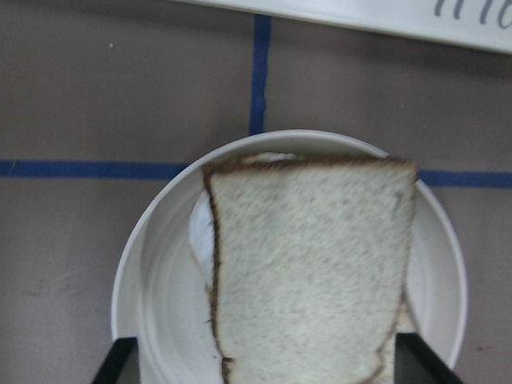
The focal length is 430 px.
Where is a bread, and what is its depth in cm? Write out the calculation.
Pixel: (313, 231)
Edge pixels: (212, 287), (404, 276)
Apparent span = √((404 − 212)² + (287 − 276)²) = 192 px
Actual span ≈ 9.9 cm
Distance = focal length × actual span ÷ apparent span = 430 × 9.9 ÷ 192 = 22.2 cm
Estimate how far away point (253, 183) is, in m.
0.20
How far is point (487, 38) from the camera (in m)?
0.26
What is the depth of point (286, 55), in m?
0.25
